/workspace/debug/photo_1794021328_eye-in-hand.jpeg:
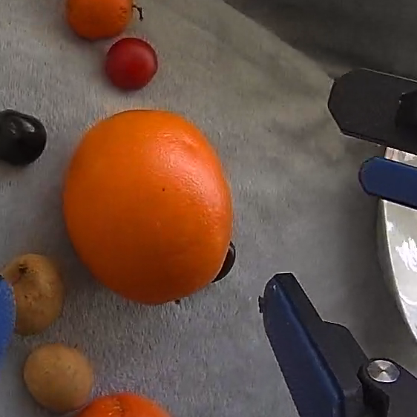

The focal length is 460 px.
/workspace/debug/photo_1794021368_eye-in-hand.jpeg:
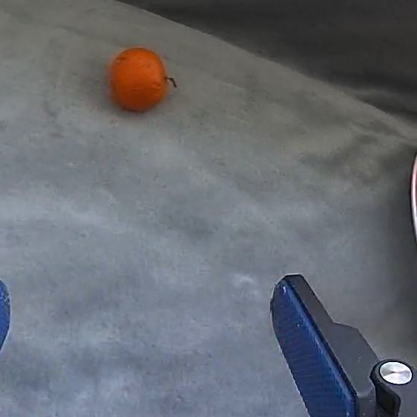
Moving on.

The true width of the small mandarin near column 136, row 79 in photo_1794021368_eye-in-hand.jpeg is 1.4 inches.
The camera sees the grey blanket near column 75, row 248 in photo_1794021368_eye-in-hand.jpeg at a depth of 8.9 inches.
